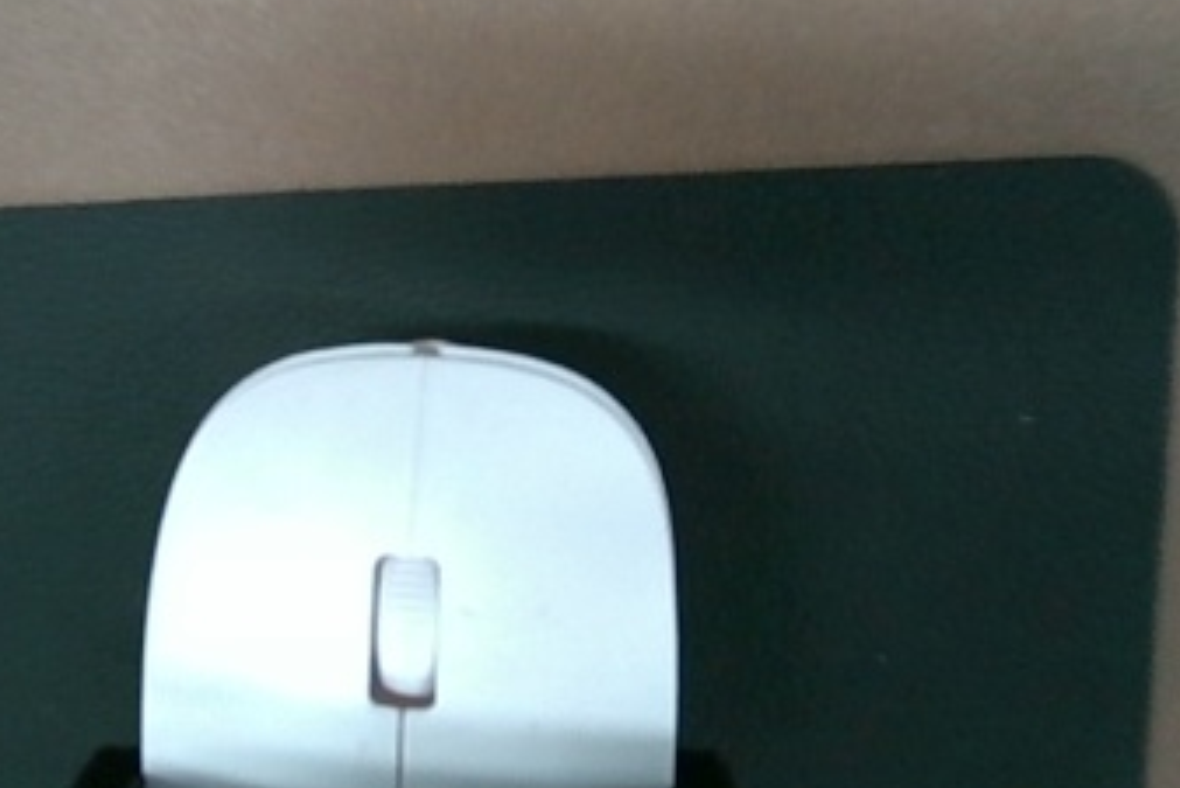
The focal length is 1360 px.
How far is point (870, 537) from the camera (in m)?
0.177
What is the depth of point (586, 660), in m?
0.145
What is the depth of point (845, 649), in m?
0.180
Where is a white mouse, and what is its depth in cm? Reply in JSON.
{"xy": [404, 737], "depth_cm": 14.6}
